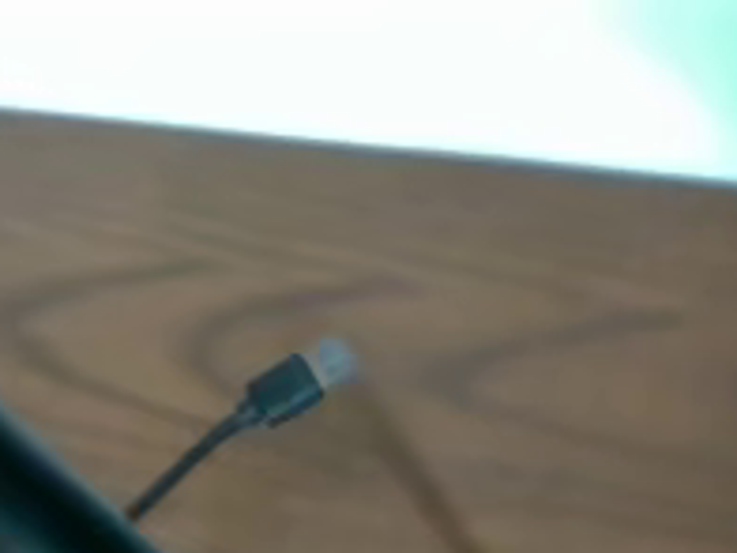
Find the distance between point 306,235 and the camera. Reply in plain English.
From where the picture was taken, point 306,235 is about 21.7 inches away.
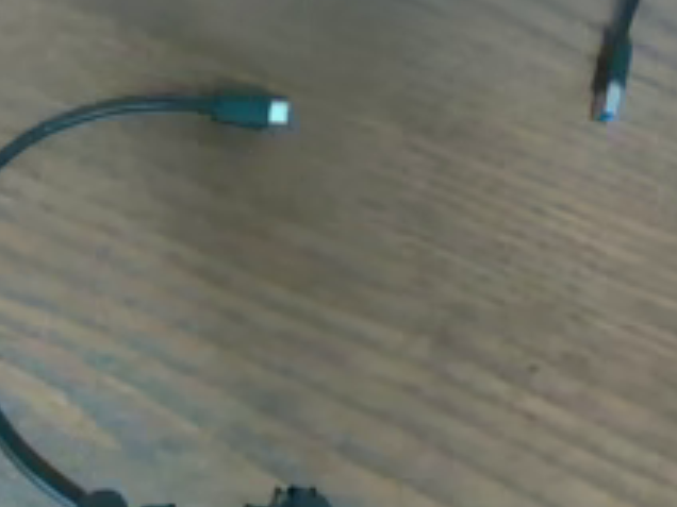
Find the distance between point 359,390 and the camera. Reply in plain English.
From where the picture was taken, point 359,390 is about 14.3 inches away.
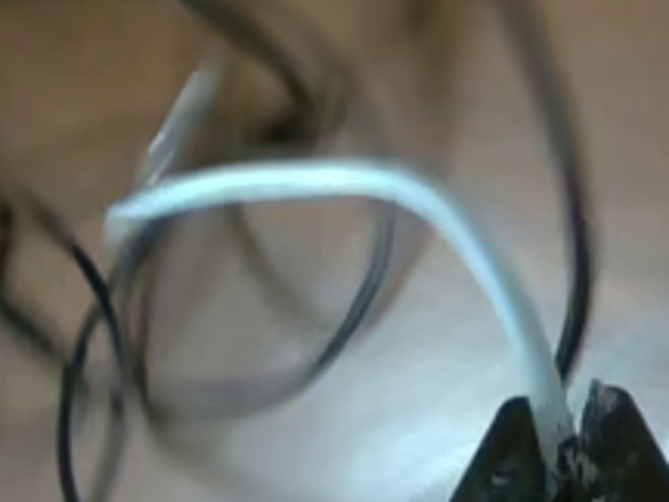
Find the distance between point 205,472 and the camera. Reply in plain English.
From where the picture was taken, point 205,472 is about 15.0 inches away.
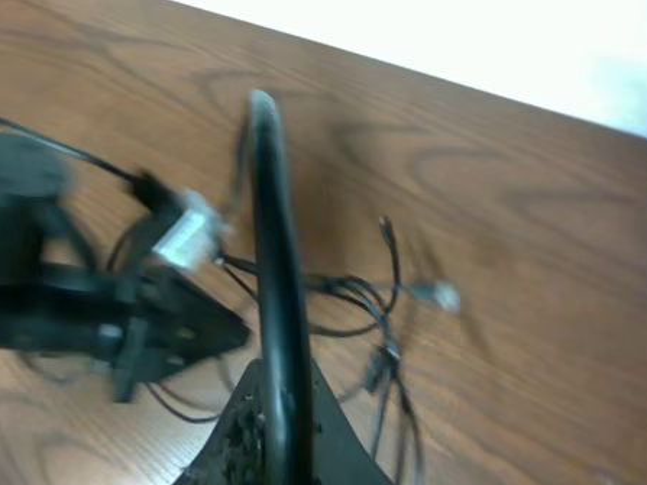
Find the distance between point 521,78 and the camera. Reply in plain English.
From where the picture was taken, point 521,78 is about 19.1 inches away.
